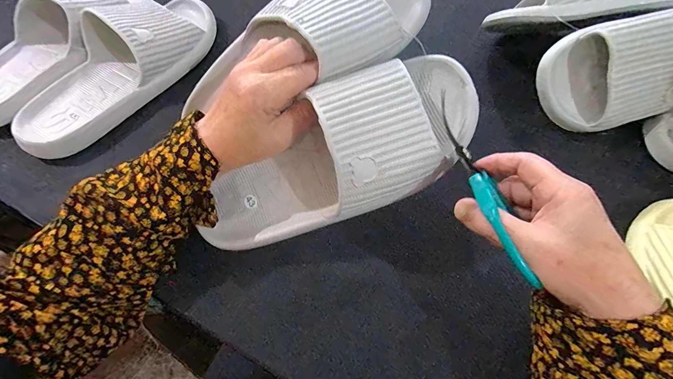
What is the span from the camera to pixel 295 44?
0.789 ft

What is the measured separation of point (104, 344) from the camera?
26.9 cm

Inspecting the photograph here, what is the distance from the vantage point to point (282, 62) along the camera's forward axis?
0.773 ft

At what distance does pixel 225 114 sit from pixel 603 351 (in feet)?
0.954

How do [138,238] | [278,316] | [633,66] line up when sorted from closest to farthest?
[138,238] → [633,66] → [278,316]

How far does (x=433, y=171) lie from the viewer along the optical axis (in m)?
0.258

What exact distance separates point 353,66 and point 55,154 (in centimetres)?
35.0

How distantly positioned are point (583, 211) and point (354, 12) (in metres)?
0.212

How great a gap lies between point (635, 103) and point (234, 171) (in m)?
0.426

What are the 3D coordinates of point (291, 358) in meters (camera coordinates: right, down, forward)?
(-0.063, 0.238, 0.444)

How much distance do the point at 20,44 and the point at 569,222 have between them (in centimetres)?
66.1

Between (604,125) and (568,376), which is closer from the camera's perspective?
(568,376)

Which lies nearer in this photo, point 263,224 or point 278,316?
point 263,224

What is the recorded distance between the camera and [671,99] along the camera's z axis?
33.8 cm

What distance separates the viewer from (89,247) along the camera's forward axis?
0.819 ft

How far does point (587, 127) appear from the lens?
0.356 metres

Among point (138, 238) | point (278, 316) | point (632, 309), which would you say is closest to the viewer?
point (632, 309)

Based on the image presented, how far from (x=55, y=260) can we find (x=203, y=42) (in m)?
0.321

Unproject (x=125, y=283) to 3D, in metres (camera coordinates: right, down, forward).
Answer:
(-0.181, 0.081, 0.270)

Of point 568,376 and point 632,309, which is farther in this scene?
point 568,376

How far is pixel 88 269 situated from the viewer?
25.3 centimetres

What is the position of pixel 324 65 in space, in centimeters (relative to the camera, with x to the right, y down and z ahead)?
(-0.9, -9.5, 23.9)

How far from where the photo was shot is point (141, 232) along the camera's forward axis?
0.844 ft
